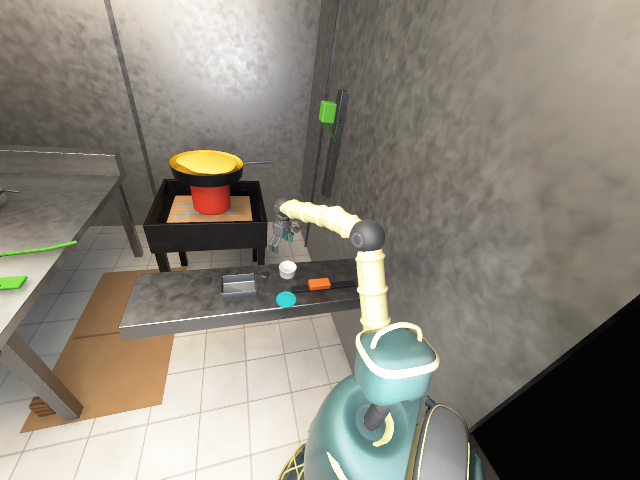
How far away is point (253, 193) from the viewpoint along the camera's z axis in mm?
2432

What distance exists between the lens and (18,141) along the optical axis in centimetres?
238.1

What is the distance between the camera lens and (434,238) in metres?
1.130

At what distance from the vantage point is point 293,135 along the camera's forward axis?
118.10 inches

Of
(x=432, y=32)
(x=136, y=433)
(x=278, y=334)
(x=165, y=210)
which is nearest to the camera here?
(x=432, y=32)

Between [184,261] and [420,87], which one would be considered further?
[184,261]

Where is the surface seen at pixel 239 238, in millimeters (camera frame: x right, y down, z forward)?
(-599, -11, 1937)

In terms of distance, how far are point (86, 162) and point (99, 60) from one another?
0.898 metres

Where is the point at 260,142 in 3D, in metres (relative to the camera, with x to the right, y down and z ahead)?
(-0.674, -1.105, 2.949)

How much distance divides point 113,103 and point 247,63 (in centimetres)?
128.7

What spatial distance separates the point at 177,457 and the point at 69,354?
3.686 ft

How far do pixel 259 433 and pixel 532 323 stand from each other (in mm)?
1673

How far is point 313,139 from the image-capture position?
2.780m

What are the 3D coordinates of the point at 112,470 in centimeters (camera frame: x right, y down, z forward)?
(-113.9, 126.5, 142.8)

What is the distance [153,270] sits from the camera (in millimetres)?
2607

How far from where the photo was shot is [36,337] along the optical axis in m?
1.932

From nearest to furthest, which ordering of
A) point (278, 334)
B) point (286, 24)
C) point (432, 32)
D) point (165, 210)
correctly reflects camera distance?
point (432, 32) < point (165, 210) < point (278, 334) < point (286, 24)

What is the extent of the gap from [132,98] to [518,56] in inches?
115.96

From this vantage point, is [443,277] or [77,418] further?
[77,418]

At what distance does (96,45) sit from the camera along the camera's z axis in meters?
2.146

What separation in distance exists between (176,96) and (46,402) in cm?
250.4

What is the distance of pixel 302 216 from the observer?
1052mm

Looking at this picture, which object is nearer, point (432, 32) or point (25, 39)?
point (432, 32)
